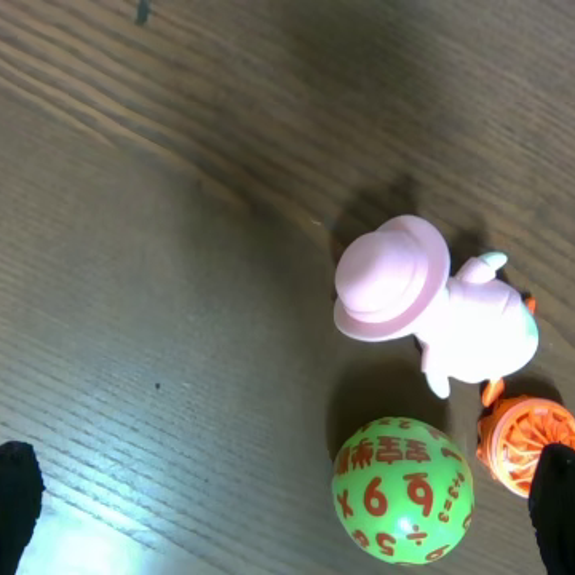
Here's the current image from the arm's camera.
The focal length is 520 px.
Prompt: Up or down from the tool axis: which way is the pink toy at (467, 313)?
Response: down

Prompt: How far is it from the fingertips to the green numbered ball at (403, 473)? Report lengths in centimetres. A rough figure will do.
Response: 15 cm

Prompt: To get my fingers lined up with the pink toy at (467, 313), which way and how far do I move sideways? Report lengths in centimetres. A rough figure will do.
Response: right 9 cm

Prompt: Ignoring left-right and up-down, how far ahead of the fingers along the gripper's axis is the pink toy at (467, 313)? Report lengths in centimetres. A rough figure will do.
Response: 15 cm

